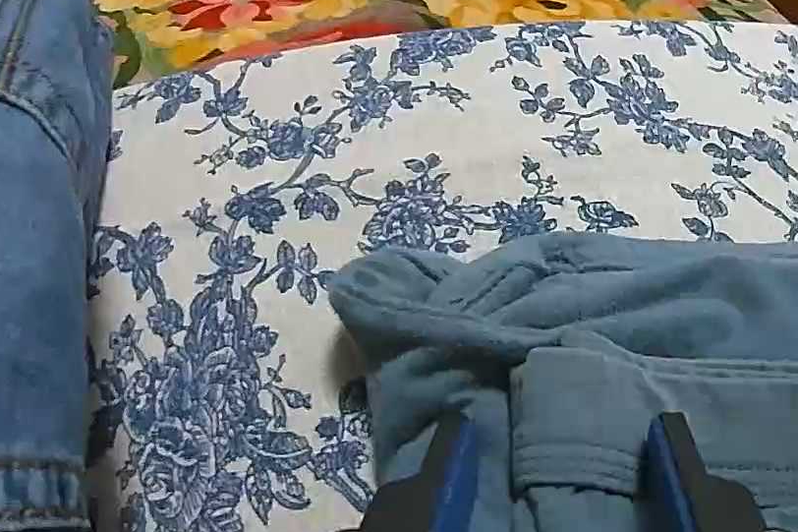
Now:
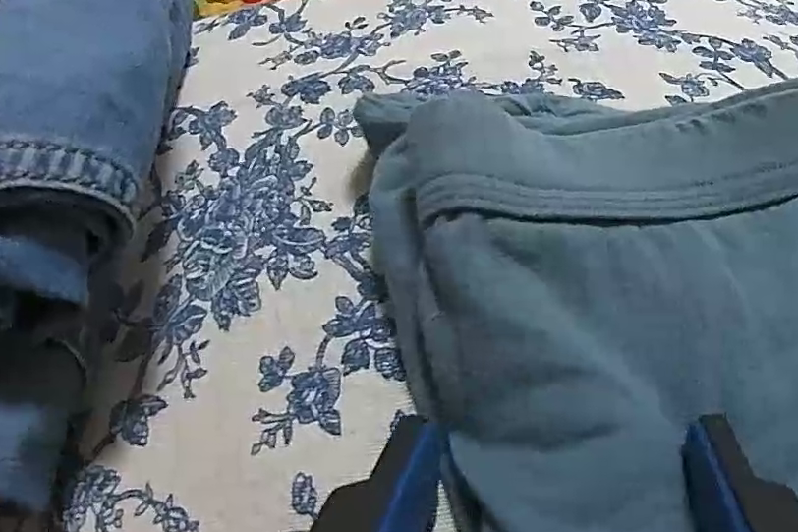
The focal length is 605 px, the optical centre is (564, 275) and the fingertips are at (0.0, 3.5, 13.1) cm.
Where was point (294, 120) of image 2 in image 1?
[245, 259]
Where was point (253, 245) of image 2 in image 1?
[222, 457]
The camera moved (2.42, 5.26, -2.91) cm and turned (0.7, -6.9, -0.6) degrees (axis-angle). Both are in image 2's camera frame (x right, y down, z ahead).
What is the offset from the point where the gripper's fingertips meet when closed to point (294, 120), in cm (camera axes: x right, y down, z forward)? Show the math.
Match in image 1: (245, 259)
Lens distortion: too large to triangulate
Depth ~ 19.7 cm
Right of the camera ~ -9.7 cm
Down from the camera ~ -5.6 cm
From the fingertips = (right, down, depth) - fingertips = (-9.7, -5.6, 19.7) - (0.0, 3.5, 13.1) = (-9.7, -9.1, 6.6) cm
Between the fingers? no
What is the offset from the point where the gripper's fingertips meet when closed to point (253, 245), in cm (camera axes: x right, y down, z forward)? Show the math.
Match in image 1: (222, 457)
Lens distortion: too large to triangulate
Depth ~ 15.9 cm
Right of the camera ~ -9.1 cm
Down from the camera ~ -0.9 cm
From the fingertips = (right, down, depth) - fingertips = (-9.1, -0.9, 15.9) - (0.0, 3.5, 13.1) = (-9.1, -4.4, 2.8) cm
Between the fingers? no
